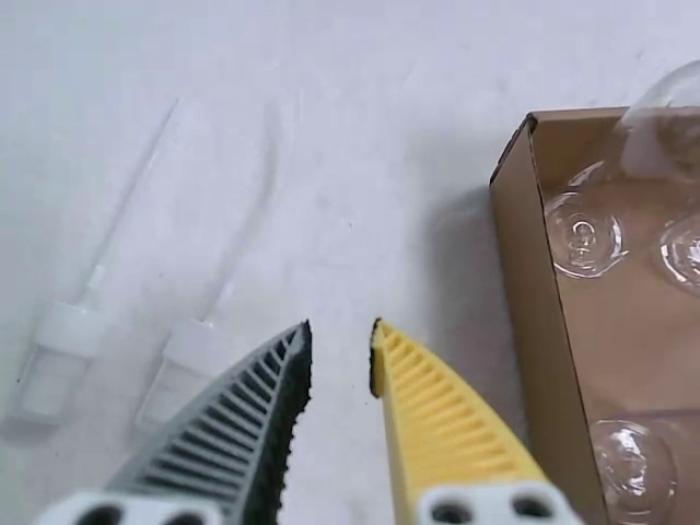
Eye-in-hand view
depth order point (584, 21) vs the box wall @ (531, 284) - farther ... Point (584, 21).
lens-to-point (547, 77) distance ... 25.3 cm.
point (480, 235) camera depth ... 22.1 cm.
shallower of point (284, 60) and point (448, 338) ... Point (448, 338).
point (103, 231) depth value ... 21.4 cm.
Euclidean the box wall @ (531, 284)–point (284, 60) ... 16.4 cm.
